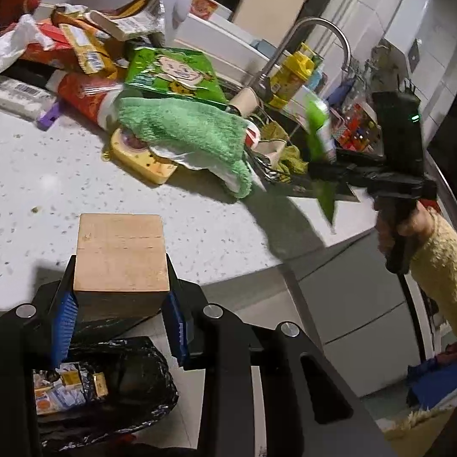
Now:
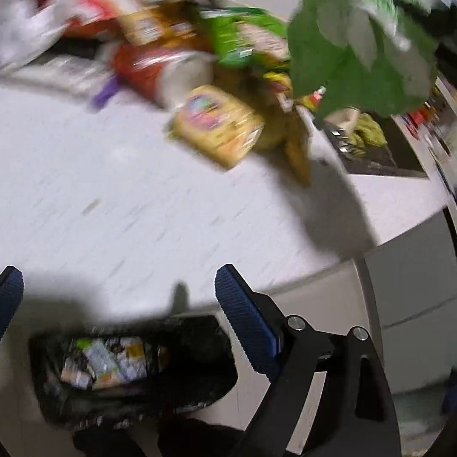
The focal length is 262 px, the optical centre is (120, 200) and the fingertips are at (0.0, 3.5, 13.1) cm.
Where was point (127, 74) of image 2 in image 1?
[72, 100]
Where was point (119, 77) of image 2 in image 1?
[64, 102]
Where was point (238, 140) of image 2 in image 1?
[165, 161]
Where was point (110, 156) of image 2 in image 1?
[53, 169]
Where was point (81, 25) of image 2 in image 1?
[37, 52]
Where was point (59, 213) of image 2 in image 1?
[7, 215]
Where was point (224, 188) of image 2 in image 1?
[152, 201]
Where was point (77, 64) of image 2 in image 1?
[28, 87]
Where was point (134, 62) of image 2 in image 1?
[80, 89]
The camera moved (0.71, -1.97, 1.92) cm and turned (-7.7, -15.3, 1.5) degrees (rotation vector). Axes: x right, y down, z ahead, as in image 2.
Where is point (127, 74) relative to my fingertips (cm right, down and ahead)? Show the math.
Match in image 1: (72, 100)
Lens distortion: too large to triangulate
Depth ≈ 20.9 cm
Right of the camera ≈ 0.6 cm
Down from the camera ≈ -10.9 cm
From the fingertips = (right, down, depth) − fingertips = (0.6, -10.9, 20.9) − (0.0, 3.5, 13.1) = (0.6, -14.4, 7.8) cm
Between the fingers? no
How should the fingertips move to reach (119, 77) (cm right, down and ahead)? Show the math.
Match in image 1: (64, 102)
Lens distortion: too large to triangulate
Depth ≈ 21.9 cm
Right of the camera ≈ -0.1 cm
Down from the camera ≈ -11.1 cm
From the fingertips = (right, down, depth) − fingertips = (-0.1, -11.1, 21.9) − (0.0, 3.5, 13.1) = (-0.1, -14.6, 8.8) cm
Between the fingers? no
